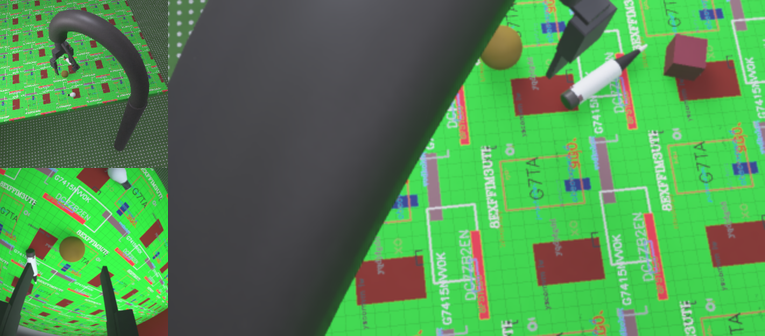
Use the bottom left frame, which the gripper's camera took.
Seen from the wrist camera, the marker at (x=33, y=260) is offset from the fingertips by 6.5cm left.
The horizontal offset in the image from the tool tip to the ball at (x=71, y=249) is 0.7cm right.
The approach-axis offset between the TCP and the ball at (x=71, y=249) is 2.1cm.
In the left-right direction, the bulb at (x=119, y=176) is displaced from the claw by 6.4cm right.
